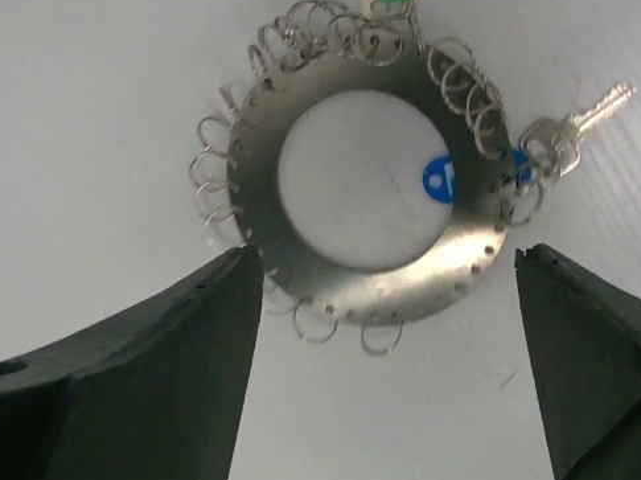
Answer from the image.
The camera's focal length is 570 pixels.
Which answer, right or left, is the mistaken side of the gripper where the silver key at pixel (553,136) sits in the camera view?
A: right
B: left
B

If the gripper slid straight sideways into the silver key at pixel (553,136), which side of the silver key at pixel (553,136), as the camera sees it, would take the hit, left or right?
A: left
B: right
A

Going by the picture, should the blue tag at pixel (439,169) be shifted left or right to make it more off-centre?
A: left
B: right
B

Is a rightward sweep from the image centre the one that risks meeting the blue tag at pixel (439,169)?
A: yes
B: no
A

